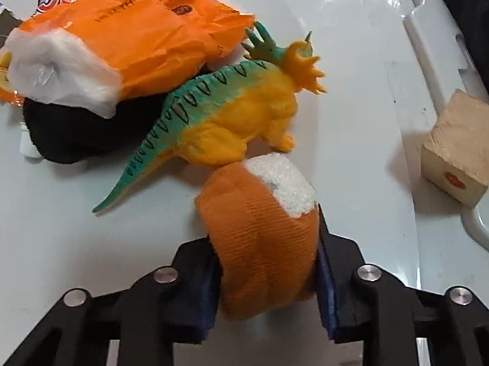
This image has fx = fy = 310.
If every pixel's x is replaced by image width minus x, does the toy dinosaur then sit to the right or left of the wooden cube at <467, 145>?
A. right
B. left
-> A.
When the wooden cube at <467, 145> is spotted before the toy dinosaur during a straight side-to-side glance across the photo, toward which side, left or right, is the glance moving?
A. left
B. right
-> A.
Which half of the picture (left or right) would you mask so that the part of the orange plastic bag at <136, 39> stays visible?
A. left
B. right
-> B.
